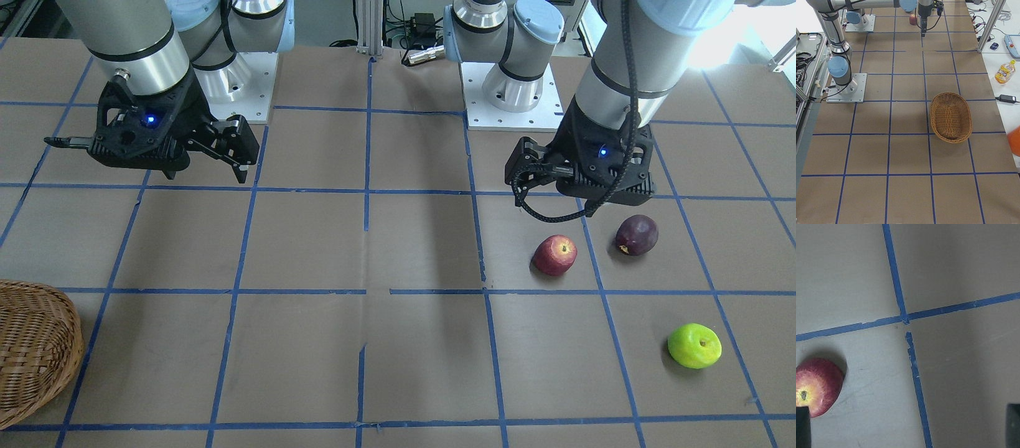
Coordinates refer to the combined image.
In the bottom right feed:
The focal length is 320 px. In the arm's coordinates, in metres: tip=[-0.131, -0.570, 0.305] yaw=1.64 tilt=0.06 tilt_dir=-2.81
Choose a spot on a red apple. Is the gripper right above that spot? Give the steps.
Red apple: pixel (813, 387)
Where the gripper would land: (894, 323)
Gap right in the picture ≈ -0.108 m
Gap up in the picture ≈ -0.074 m
Picture right, in the arm's axes = (cos(yaw), sin(yaw)) = (cos(1.64), sin(1.64)) = (-0.069, 0.998)
Picture up, in the arm's axes = (-sin(yaw), cos(yaw)) = (-0.998, -0.069)
Move = gap right · picture right + gap up · picture up = -0.108 · (-0.069, 0.998) + (-0.074) · (-0.998, -0.069) = (0.081, -0.103) m
New position = tip + move = (-0.131, -0.570) + (0.081, -0.103) = (-0.050, -0.673) m
Distance to move = √(0.081² + (-0.103)²) = 0.131 m
Lined up (within 0.02 m)? 0.131 ≥ 0.02, so no
